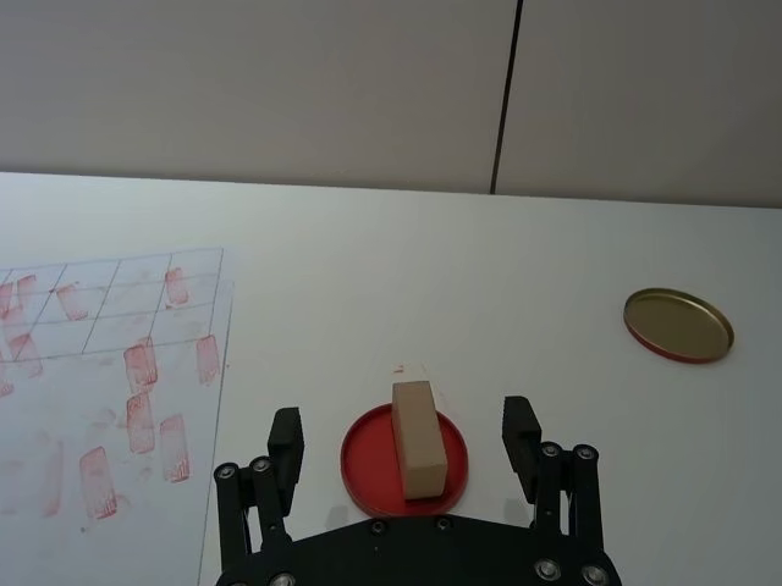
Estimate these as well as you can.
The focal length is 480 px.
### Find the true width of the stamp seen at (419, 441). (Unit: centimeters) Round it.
2 cm wide.

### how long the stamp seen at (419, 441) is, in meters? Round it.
Estimated 0.05 m.

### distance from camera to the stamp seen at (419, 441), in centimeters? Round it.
The stamp seen at (419, 441) sits about 22 cm away.

